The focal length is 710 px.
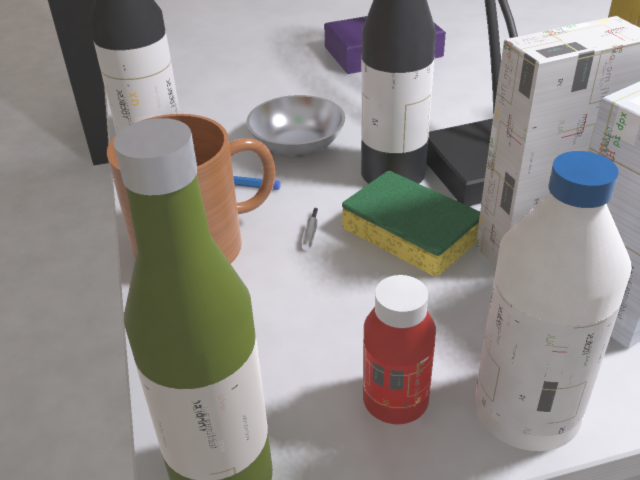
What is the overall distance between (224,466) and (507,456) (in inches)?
6.77

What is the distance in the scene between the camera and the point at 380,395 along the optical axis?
0.435 meters

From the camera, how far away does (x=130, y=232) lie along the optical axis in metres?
0.545

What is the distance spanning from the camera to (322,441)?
0.440 meters

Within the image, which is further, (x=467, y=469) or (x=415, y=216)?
(x=415, y=216)

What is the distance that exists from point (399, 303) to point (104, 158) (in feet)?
5.631

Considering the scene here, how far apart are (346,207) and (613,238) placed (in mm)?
263

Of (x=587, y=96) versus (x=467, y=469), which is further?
(x=587, y=96)

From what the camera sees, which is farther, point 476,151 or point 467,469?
point 476,151

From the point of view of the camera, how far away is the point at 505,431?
1.407ft

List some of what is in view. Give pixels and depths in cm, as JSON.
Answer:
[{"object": "bottle", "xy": [189, 317], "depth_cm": 30.9}]

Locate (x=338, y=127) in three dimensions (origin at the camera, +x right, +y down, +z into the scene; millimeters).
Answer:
(18, -106, 675)

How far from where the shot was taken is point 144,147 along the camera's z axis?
273mm

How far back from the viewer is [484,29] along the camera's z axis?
91.2 centimetres

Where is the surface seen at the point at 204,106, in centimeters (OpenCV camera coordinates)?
(-12.6, -14.5, 77.7)

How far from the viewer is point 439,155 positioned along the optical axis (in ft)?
2.100

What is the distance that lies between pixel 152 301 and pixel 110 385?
1.142 meters

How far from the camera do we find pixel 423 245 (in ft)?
1.774
